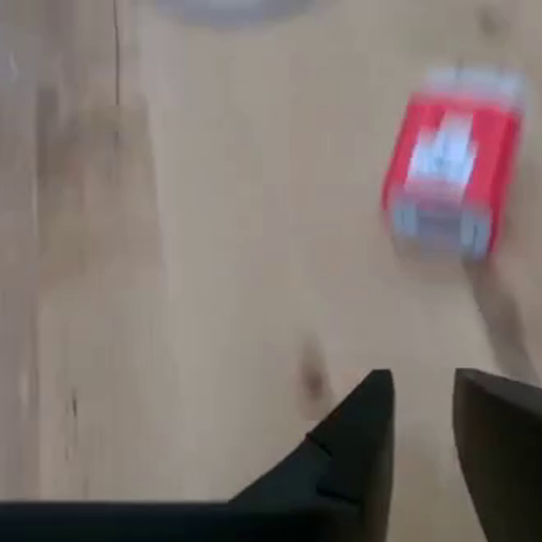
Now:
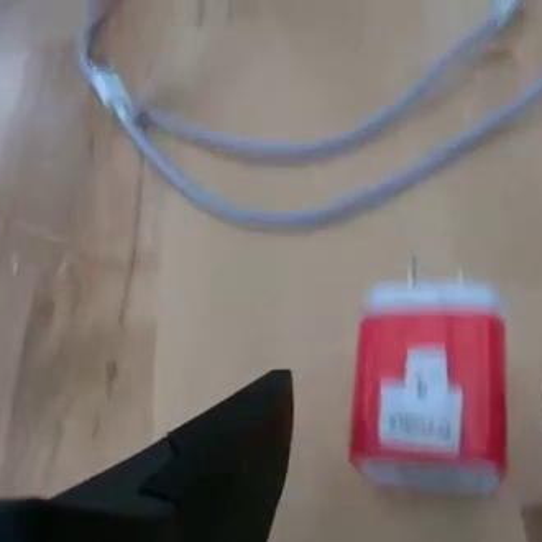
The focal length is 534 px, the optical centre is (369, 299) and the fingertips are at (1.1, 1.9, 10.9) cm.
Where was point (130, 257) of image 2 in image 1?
[114, 45]
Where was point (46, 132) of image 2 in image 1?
out of view
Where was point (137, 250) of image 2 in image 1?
[119, 39]
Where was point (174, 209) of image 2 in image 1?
[146, 4]
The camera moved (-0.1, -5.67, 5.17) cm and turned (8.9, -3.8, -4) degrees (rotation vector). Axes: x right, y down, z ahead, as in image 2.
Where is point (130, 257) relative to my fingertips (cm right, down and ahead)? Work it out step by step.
Same point in image 1: (114, 45)
Lens distortion: small
Without the rotation = (114, 45) rotated by (-8.9, 3.8, 4) degrees = (184, 131)
Parallax in y = 131 − 257 = -126 px
Pixels from centre = 131 − 299 = -168 px
Depth = (focal length × move down − pixels from centre × move ahead) / parallax = (534 × (-5.67) − (-168) × 5.17) / (-126) = (-3027.78 − (-868.56)) / (-126) = -2159.22 / (-126) = 17.1 cm
Right of the camera = (x − centre x) × depth / focal length = (130 − 369) × 17.1 / 534 = -7.7 cm
Down from the camera = (y − centre y) × depth / focal length = (257 − 299) × 17.1 / 534 = -1.3 cm
Offset = (right, down, depth) − fingertips = (-7.7, -1.3, 17.1) − (1.1, 1.9, 10.9) = (-8.8, -3.2, 6.2) cm
Would the fingertips close on that exact spot? no
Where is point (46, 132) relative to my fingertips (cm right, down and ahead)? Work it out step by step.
Same point in image 1: out of view, so can't triangulate
Estimated depth ≈ 21.1 cm
Right of the camera ≈ -12.9 cm
Down from the camera ≈ -6.7 cm
Offset = (right, down, depth) − fingertips = (-12.9, -6.7, 21.1) − (1.1, 1.9, 10.9) = (-14.0, -8.6, 10.2) cm
Would the fingertips close on that exact spot? no
